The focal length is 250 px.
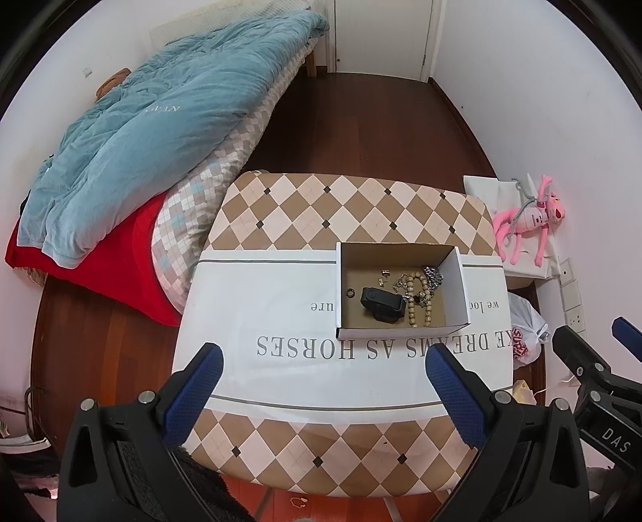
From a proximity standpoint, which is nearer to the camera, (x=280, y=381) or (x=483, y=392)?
(x=483, y=392)

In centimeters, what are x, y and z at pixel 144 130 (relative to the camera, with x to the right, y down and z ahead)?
(-37.9, -30.2, 35.4)

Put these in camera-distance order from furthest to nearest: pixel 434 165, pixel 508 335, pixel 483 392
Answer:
1. pixel 434 165
2. pixel 508 335
3. pixel 483 392

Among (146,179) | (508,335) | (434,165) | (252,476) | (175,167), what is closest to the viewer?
(252,476)

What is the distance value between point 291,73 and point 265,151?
462mm

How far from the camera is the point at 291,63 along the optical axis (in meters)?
0.876

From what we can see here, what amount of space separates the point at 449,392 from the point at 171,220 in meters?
0.512

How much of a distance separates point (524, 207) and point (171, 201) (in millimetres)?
1095

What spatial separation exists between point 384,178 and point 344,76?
138.7cm

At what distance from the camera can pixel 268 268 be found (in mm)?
403

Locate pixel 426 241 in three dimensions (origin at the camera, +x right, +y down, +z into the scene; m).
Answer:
(0.188, -0.056, 0.416)

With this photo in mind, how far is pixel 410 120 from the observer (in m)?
1.330

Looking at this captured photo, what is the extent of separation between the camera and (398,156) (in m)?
1.170

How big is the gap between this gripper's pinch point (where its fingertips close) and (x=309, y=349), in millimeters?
230

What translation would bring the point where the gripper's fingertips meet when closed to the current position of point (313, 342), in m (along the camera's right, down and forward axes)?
(-0.012, 0.067, 0.220)

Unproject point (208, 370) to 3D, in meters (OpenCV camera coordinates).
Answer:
(-0.050, 0.043, 0.095)

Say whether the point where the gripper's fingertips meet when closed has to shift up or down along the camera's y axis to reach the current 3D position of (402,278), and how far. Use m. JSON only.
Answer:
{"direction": "up", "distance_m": 0.025}

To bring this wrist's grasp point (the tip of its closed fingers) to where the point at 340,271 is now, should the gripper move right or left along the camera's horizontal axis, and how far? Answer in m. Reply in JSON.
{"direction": "right", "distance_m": 0.023}

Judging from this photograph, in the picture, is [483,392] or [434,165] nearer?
[483,392]

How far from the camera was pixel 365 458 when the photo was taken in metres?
0.274

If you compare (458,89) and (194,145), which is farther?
(458,89)

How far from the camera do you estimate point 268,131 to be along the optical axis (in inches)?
50.70

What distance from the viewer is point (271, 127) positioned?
1308mm

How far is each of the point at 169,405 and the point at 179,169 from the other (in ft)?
1.708

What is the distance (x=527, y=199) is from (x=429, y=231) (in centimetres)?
69.7

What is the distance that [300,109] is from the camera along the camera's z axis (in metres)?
1.388

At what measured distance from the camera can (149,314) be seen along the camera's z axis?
58.6cm
